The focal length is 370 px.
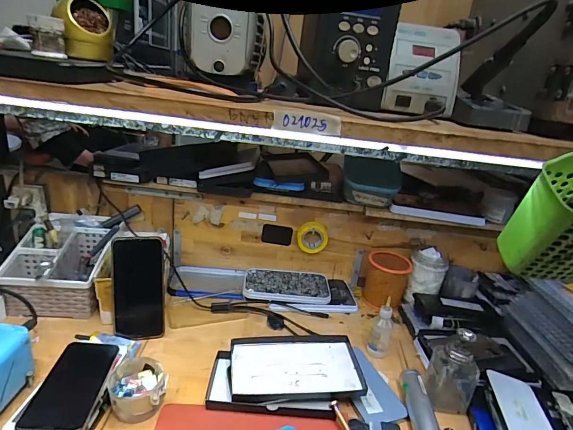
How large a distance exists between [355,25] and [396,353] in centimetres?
52.6

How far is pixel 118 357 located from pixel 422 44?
61.7 centimetres

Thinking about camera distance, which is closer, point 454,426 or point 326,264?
point 454,426

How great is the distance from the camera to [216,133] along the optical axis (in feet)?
1.46

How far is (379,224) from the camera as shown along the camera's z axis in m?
0.79

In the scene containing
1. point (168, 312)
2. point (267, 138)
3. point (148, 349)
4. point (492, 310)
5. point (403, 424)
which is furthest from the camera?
point (492, 310)

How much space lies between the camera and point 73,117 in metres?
0.44

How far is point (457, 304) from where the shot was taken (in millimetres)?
735

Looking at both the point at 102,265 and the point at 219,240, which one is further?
the point at 219,240

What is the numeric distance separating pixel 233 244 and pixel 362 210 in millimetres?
286

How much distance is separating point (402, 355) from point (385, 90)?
438 mm

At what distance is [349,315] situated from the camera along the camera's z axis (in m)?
0.74

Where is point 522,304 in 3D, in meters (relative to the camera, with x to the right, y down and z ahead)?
(0.435, 0.164, 0.678)

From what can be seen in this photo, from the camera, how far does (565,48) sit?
0.43 m

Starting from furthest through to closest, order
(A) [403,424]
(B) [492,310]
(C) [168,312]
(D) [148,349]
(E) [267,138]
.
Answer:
(B) [492,310] → (C) [168,312] → (D) [148,349] → (A) [403,424] → (E) [267,138]

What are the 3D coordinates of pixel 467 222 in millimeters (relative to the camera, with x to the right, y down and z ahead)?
(348, 14, 710)

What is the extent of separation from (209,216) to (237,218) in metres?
0.06

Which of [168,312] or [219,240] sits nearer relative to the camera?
[168,312]

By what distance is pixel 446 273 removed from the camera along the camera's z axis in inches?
30.41

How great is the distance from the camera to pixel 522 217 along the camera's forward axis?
41.2cm

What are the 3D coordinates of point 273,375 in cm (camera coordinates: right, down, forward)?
(-1.8, 23.4, 53.7)

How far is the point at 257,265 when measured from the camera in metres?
0.82

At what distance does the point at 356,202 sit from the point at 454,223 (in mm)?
197
